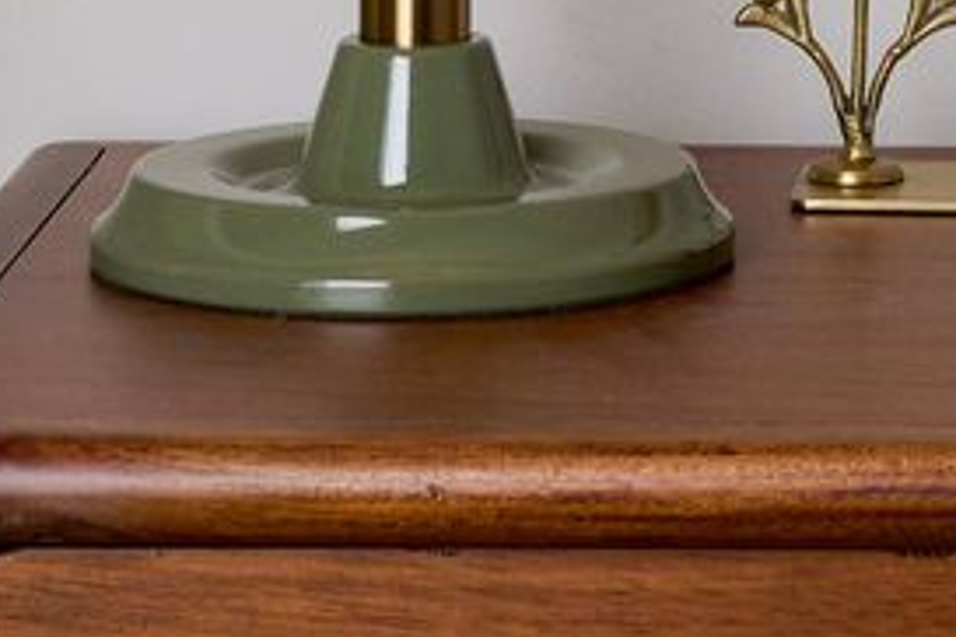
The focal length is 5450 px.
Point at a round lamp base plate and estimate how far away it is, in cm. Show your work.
Pixel: (397, 243)
Endpoints: (89, 243), (726, 229)
Span in pixels = √((726 - 89)² + (243 - 229)²) = 637 px
Real span ≈ 17.1 cm
Distance = focal length × real span / span in pixels = 5450 × 17.1 / 637 = 146.3 cm
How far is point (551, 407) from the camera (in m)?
1.37
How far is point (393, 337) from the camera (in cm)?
143.1
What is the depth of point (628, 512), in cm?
134.0
